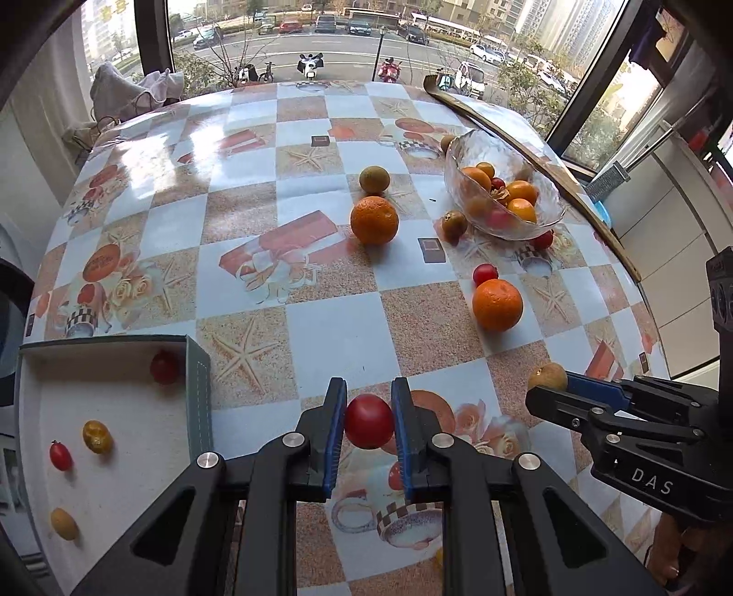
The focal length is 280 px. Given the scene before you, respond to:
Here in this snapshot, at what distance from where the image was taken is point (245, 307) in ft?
0.589

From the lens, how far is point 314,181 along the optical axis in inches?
9.28

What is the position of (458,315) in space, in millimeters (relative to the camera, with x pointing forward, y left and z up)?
(203, -66, -2)

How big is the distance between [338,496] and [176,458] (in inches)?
4.09

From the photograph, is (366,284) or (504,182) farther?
(504,182)

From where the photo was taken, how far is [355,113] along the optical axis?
11.84 inches

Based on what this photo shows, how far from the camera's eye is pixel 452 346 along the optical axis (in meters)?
0.192

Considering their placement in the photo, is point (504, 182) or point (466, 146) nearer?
point (466, 146)

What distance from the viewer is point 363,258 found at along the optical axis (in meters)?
0.209

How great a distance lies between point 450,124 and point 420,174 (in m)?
0.157

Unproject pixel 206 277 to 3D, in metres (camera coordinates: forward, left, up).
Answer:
(0.183, 0.120, 0.027)

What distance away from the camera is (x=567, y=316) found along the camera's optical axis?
0.223 meters

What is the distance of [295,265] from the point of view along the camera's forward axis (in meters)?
0.198

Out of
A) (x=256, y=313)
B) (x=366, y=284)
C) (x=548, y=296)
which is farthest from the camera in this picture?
(x=548, y=296)

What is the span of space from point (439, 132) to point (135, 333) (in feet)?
1.308

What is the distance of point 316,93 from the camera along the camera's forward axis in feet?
1.005

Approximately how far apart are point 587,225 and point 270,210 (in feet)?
1.302

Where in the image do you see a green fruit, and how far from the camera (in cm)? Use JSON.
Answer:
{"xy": [374, 179], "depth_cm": 22.4}

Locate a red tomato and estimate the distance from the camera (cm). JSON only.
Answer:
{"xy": [369, 421], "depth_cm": 10.6}
